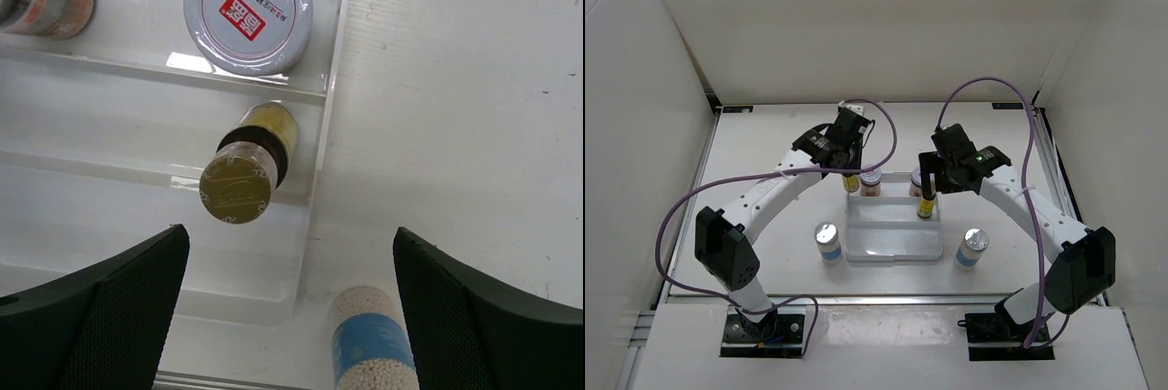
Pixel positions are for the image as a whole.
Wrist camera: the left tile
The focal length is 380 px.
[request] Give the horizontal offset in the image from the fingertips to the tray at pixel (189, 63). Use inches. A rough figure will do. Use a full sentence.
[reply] The left/right gap between the gripper fingers and the tray at pixel (189, 63) measures 3 in to the left.
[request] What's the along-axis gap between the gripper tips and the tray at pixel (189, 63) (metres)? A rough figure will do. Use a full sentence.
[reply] Measured along the approach axis, the fingertips are short of the tray at pixel (189, 63) by 0.16 m.
